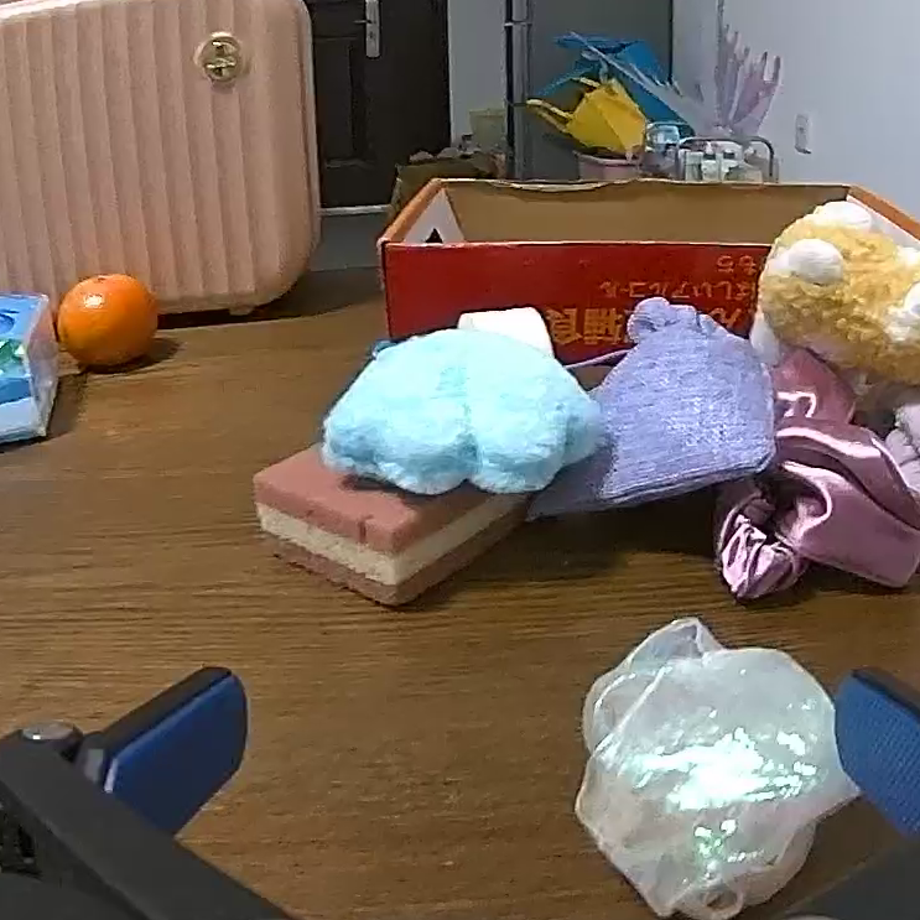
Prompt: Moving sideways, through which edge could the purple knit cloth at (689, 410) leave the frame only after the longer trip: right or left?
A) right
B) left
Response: B) left

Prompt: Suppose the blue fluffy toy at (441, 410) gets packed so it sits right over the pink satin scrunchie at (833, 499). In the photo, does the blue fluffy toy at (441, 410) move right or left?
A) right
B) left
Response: A) right

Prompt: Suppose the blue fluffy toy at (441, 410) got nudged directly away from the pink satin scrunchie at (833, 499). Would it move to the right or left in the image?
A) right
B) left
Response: B) left

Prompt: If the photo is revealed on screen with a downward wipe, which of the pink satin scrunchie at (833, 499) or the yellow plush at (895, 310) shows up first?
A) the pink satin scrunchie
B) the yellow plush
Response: B) the yellow plush

